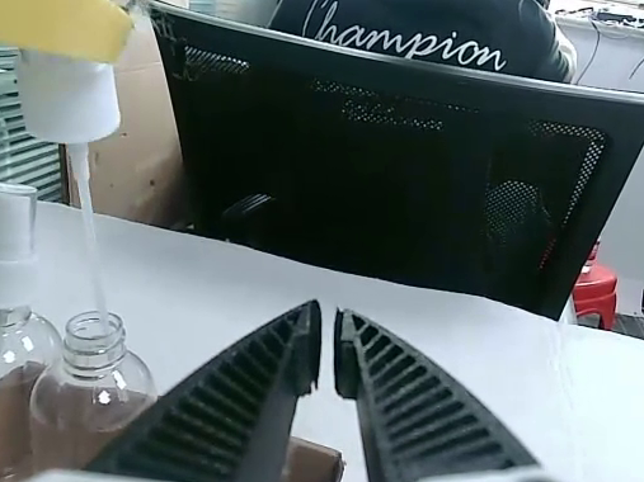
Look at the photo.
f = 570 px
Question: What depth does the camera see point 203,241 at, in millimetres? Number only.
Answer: 508

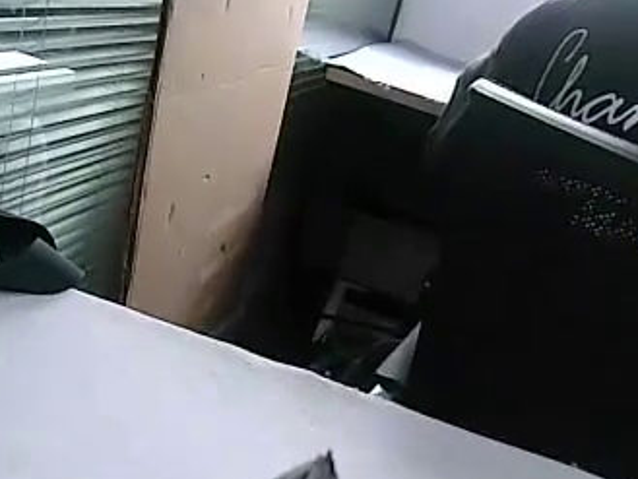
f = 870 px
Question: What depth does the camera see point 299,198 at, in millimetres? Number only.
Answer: 1739

